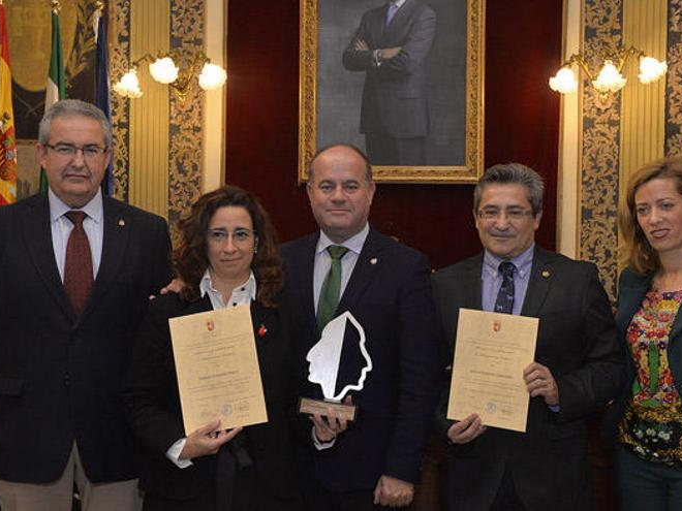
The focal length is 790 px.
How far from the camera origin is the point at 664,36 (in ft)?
20.3

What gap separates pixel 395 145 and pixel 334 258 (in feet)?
13.3

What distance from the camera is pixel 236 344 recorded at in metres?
2.10

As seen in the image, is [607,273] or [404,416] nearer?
[404,416]

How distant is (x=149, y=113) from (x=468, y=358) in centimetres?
482

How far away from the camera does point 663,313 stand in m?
2.39

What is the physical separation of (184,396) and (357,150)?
3.08 ft

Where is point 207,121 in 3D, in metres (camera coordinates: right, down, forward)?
(-1.09, -1.09, 6.45)

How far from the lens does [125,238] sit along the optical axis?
246 centimetres

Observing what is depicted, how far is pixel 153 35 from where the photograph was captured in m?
6.40

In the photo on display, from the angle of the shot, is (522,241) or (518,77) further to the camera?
(518,77)

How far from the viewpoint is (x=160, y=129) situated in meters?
6.41

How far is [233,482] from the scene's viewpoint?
2.08m

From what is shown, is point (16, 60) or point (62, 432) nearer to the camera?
point (62, 432)

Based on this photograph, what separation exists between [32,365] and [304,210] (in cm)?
425

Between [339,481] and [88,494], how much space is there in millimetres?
763

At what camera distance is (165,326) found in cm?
215

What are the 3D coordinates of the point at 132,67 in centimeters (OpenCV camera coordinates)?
(-167, -151, 635)

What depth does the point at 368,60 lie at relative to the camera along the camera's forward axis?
20.8ft

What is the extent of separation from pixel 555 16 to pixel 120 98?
3551 mm

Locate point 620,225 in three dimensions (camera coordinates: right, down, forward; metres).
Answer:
(0.92, -0.10, 2.60)
